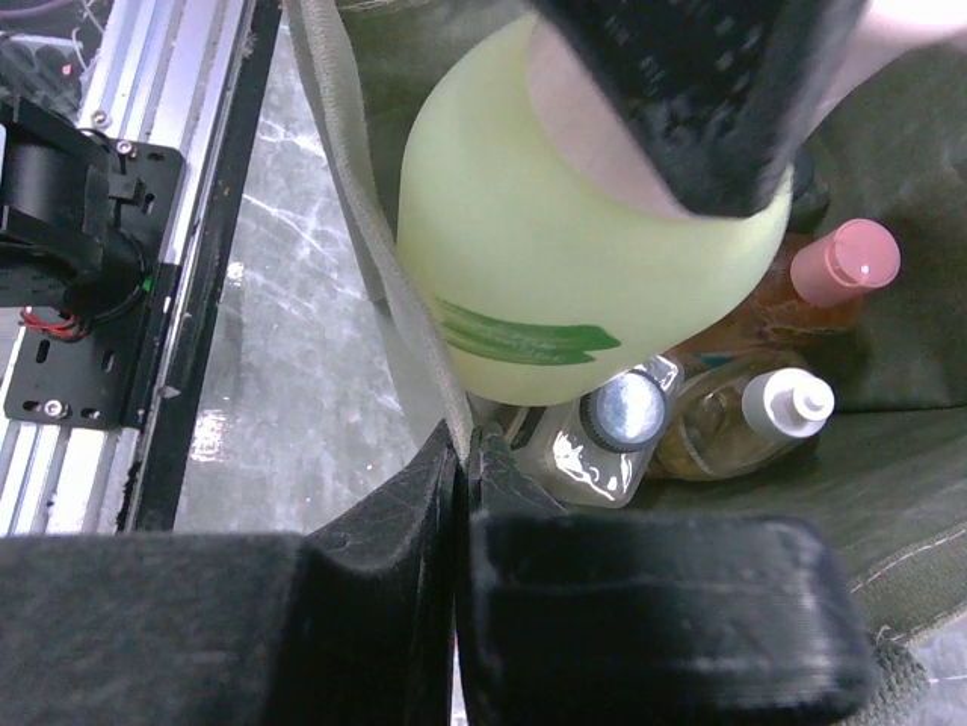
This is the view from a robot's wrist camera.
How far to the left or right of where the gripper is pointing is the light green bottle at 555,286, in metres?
right: 0.015
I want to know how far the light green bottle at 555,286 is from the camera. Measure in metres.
0.114
